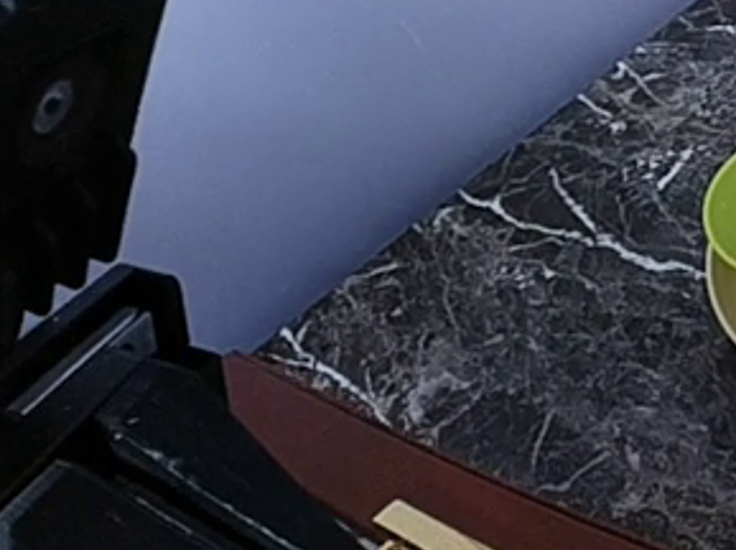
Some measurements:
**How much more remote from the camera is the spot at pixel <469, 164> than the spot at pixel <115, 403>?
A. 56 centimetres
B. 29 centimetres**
A

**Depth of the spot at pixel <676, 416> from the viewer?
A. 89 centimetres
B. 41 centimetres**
B

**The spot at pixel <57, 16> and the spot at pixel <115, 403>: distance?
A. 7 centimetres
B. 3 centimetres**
A

